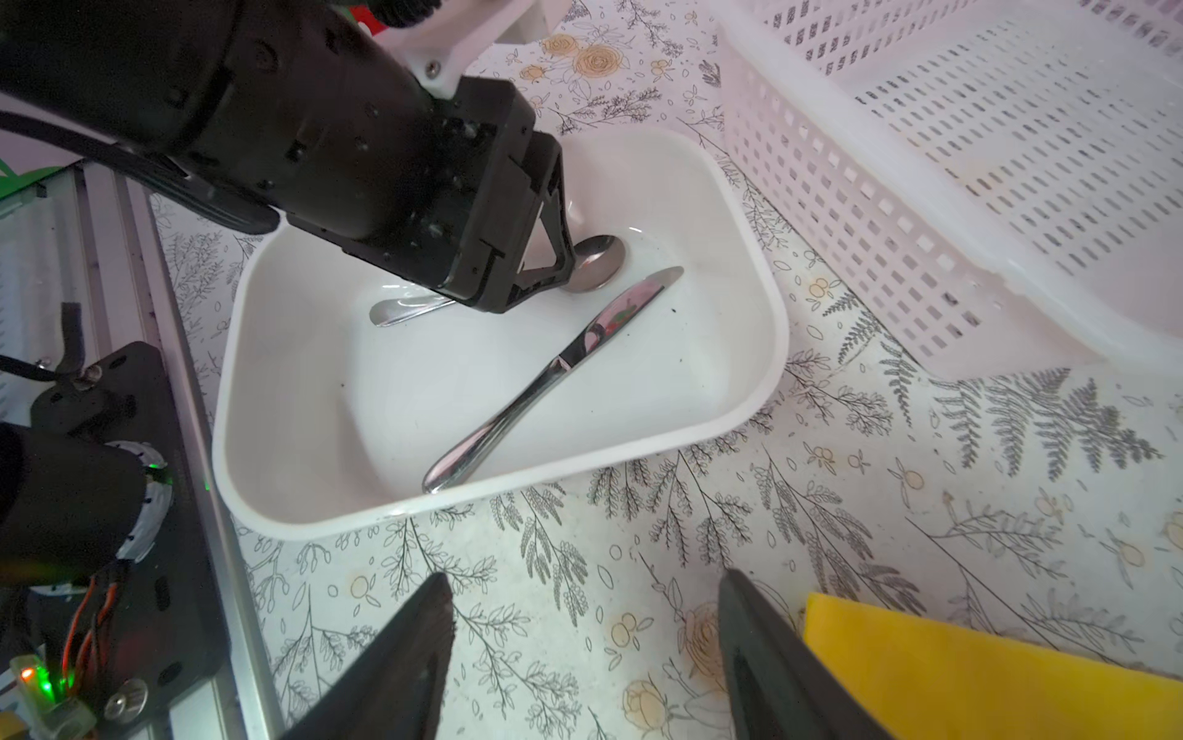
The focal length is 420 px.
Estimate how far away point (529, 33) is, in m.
0.172
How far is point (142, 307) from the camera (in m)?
0.286
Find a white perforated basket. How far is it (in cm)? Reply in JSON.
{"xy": [959, 140], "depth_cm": 27.8}
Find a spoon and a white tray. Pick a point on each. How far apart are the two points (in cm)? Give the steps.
Spoon: pixel (601, 250), depth ≈ 25.3 cm
White tray: pixel (347, 402), depth ≈ 24.2 cm
Gap across the image ≈ 17.1 cm
Depth gap = 25.3 - 24.2 = 1.1 cm
Straight-line distance = √(gap across the image² + depth gap²) = √(17.1² + 1.1²) = 17.1 cm
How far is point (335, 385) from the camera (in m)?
0.242
